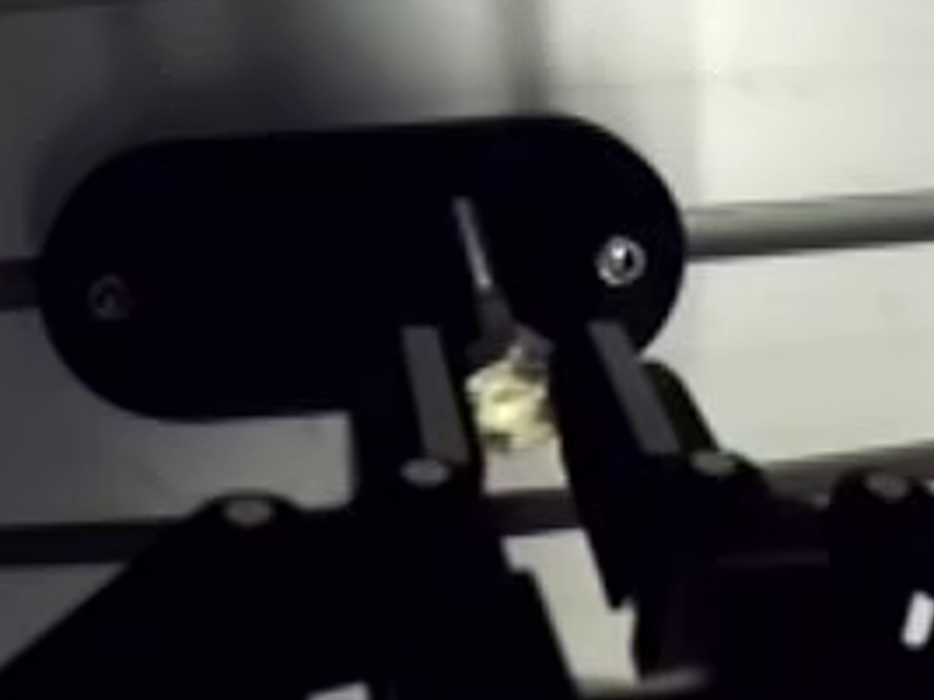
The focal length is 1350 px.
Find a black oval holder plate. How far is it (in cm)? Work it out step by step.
Location: (246, 253)
Edge pixels: (39, 291), (685, 246)
Size in pixels = sqrt((685 - 39)**2 + (291 - 246)**2) = 648 px
Real size ~ 10.4 cm
Distance = focal length * real size / size in pixels = 1350 * 10.4 / 648 = 21.7 cm
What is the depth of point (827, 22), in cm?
20.9
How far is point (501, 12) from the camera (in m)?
0.208
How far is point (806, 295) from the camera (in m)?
0.224
